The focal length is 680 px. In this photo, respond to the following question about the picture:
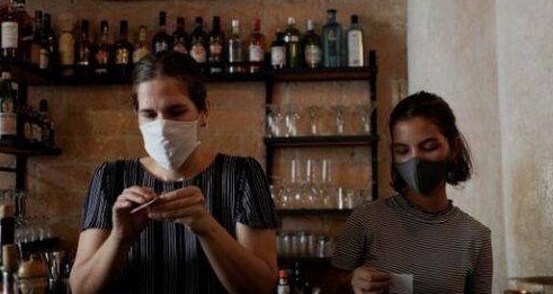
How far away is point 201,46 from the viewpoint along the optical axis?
3355 mm

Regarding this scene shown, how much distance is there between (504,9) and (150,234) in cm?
161

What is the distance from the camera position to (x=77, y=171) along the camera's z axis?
3520 mm

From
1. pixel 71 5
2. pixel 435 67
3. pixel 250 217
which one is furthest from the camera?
pixel 71 5

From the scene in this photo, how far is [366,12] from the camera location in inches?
138

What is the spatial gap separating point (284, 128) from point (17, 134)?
4.12 feet

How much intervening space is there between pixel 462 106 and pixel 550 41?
0.73 m

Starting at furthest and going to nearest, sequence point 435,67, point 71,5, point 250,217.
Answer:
1. point 71,5
2. point 435,67
3. point 250,217

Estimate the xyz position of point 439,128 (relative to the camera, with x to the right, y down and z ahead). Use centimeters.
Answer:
(43, -5, 179)

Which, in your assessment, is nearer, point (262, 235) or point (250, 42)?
point (262, 235)

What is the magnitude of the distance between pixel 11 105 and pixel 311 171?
1.47 m

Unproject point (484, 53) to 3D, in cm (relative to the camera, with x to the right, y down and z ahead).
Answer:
(90, -41, 294)

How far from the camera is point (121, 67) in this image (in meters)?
3.40

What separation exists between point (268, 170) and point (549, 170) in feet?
4.90

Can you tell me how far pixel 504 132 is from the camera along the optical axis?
2.48 metres

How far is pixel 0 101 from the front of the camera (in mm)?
3075

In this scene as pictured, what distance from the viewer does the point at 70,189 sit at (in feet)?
11.5

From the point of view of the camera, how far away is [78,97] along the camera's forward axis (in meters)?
3.54

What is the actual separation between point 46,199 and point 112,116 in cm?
55

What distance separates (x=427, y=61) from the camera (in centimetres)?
306

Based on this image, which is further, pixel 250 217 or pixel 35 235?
pixel 35 235

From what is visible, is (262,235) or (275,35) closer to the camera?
(262,235)

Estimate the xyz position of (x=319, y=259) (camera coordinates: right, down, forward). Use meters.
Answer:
(0.20, 0.53, 3.19)
